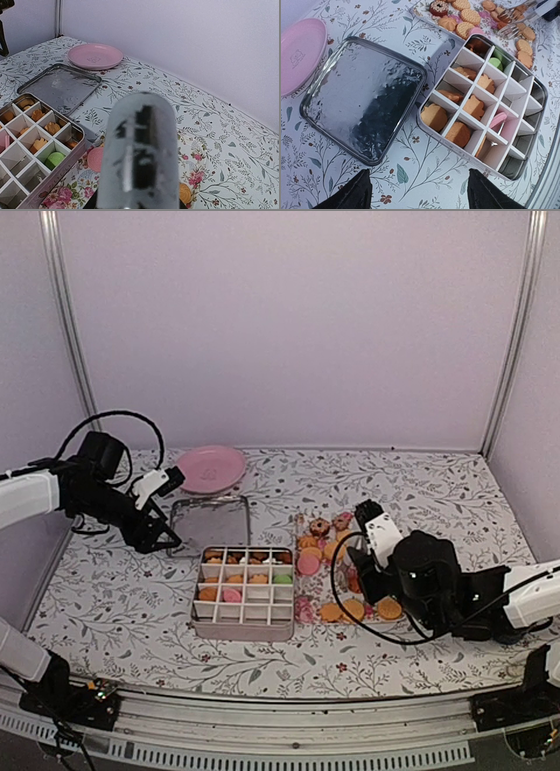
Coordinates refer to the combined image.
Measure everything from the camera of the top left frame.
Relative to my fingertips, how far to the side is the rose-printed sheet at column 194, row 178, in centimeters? 12.4 cm to the right
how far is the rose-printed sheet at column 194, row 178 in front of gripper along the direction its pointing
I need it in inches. 5.3 in
